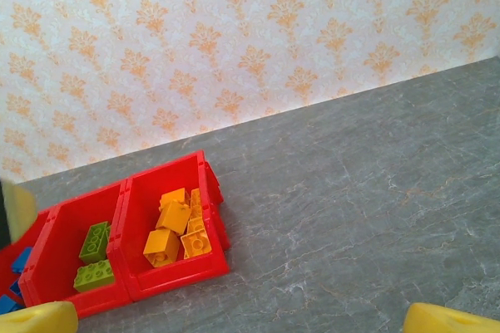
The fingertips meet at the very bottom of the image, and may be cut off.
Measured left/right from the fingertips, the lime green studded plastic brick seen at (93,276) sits 20 cm to the left.
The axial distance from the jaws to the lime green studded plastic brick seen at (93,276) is 28 cm.
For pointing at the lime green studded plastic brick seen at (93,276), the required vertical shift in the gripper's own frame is down.
